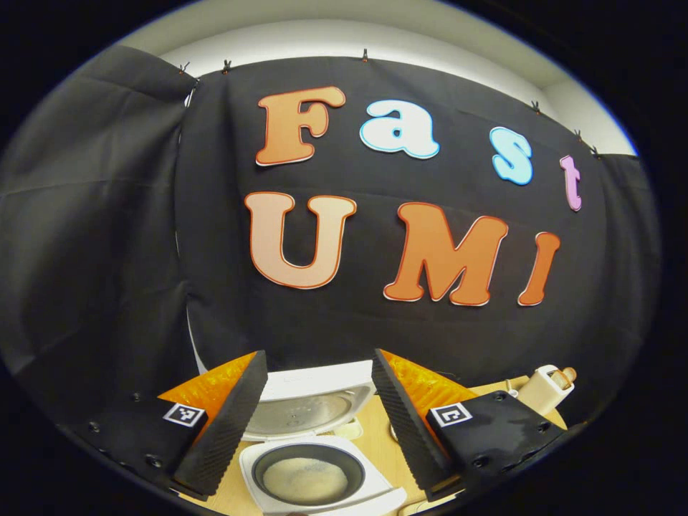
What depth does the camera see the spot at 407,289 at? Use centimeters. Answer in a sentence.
It's 59.5 cm away.

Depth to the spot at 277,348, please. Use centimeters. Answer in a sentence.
It's about 67.1 cm away.

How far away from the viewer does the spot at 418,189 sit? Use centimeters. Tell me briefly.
Roughly 54.9 cm.

